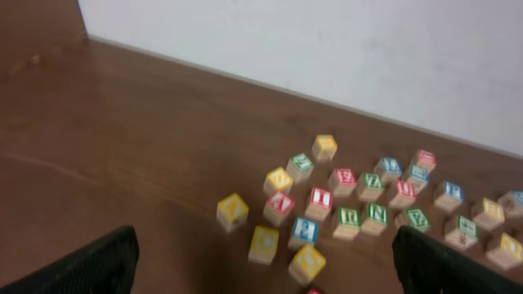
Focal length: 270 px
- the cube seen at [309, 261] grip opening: 30 millimeters.
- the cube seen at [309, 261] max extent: 42 millimeters.
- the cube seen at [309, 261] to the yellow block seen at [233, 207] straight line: 112 millimeters.
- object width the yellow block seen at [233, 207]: 29 millimeters.
